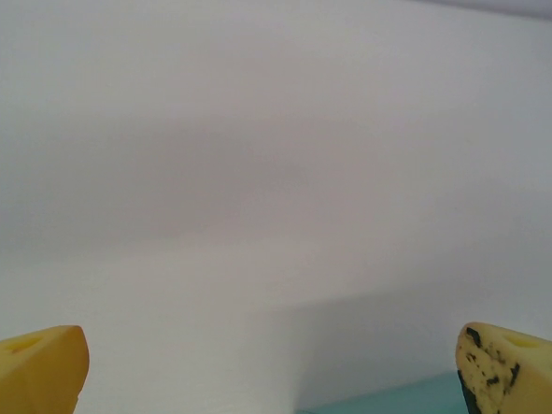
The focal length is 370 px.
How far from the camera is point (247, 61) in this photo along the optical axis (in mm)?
369

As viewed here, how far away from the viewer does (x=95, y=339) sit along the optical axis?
23.8 centimetres

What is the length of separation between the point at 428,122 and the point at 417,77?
2.57 inches

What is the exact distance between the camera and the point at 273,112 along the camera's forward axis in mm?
354

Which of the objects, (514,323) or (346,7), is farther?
(346,7)

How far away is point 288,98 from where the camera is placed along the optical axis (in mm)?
366

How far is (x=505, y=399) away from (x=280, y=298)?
0.707ft

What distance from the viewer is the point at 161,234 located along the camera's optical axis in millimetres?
277

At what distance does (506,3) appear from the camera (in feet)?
1.802

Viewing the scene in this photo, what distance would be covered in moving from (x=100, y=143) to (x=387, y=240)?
0.260 m

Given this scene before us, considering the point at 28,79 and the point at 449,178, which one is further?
the point at 449,178

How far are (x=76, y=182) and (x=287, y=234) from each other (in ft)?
0.558

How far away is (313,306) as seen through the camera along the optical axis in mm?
291

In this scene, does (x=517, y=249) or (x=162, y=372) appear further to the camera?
(x=517, y=249)

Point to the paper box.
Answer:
(391, 413)

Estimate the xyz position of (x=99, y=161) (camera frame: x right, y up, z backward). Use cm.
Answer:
(-13.9, 3.6, -28.4)

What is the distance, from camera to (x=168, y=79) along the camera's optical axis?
0.333 meters

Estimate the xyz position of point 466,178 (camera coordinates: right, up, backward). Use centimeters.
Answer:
(20.5, 3.1, -39.8)
